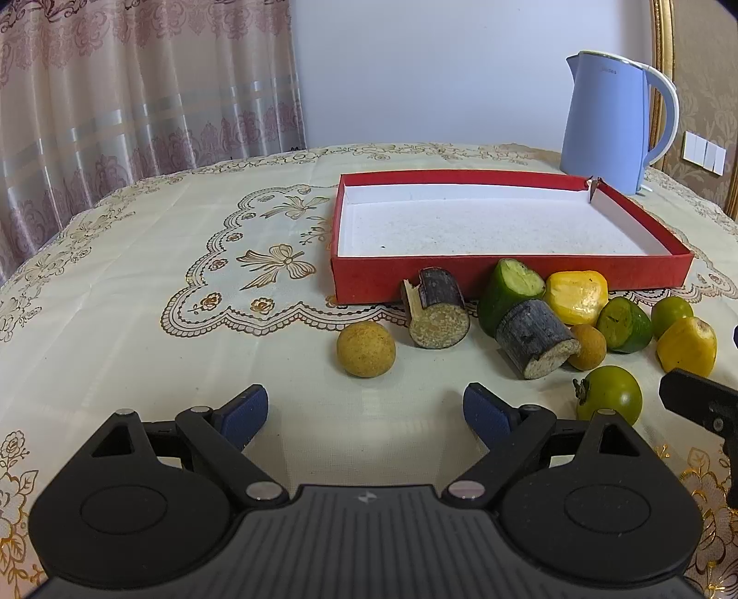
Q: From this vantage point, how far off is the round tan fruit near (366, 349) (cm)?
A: 16.3 cm
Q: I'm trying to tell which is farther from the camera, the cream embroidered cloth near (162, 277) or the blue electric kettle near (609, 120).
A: The blue electric kettle
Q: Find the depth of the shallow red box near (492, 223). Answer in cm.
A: 30.9 cm
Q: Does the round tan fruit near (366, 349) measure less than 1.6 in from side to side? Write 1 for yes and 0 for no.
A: 1
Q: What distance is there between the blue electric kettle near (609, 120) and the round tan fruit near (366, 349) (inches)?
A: 20.7 in
